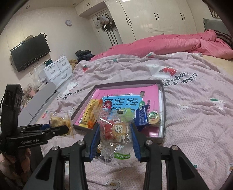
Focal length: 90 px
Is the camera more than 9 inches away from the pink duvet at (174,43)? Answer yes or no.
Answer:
yes
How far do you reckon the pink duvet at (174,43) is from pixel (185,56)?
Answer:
about 10 inches
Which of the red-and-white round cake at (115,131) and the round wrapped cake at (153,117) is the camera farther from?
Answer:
the round wrapped cake
